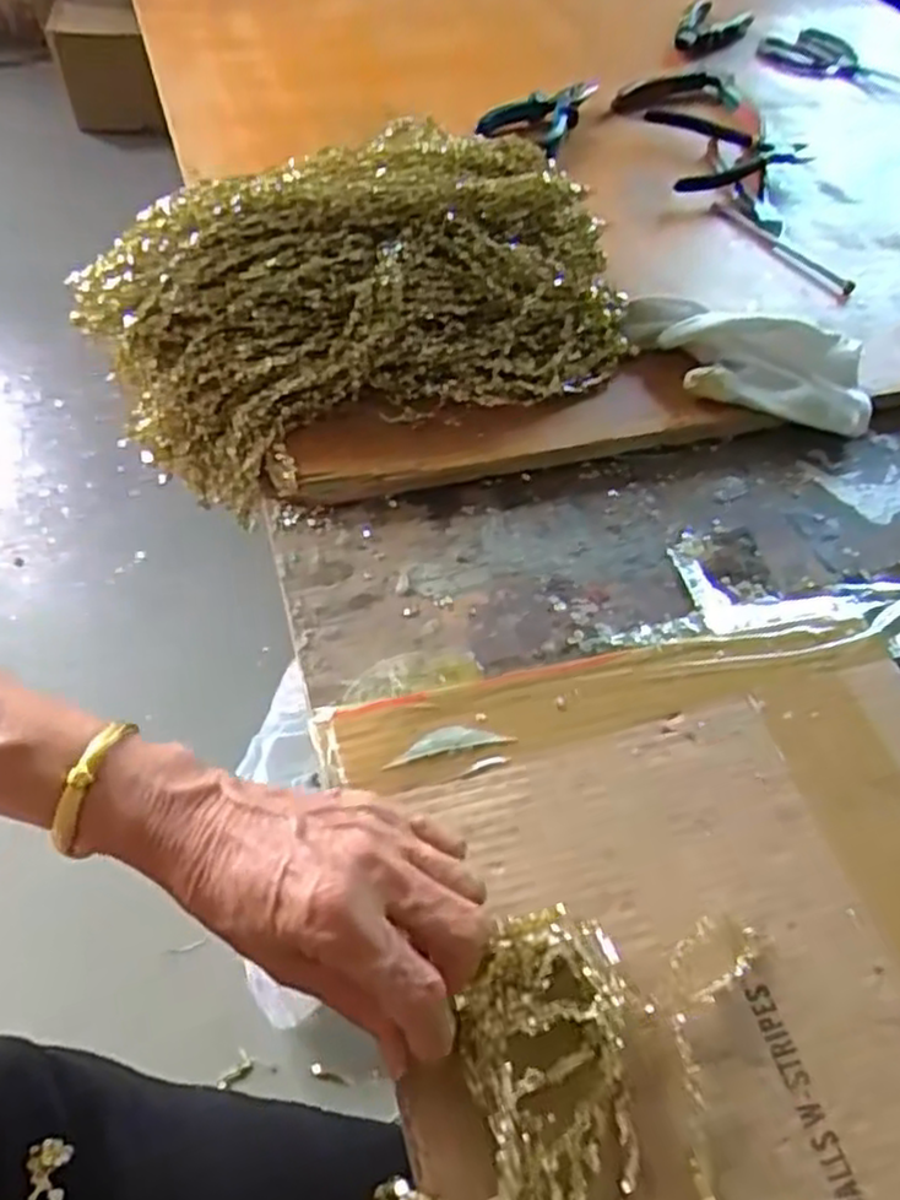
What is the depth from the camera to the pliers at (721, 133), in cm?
75.2
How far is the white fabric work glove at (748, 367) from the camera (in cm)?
55.8
